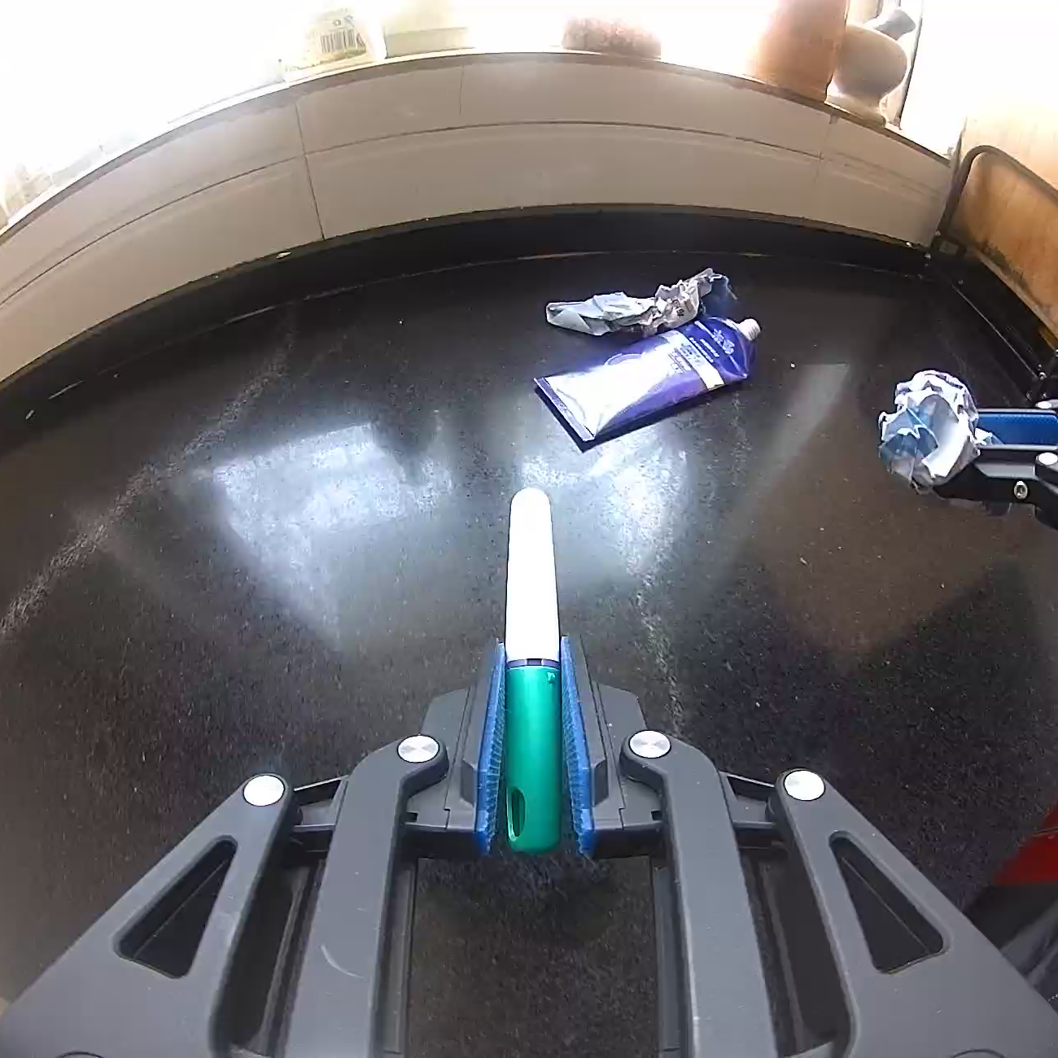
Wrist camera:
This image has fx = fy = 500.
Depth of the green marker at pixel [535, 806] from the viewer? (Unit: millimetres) Its depth is about 97 millimetres.
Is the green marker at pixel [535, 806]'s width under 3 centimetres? Yep
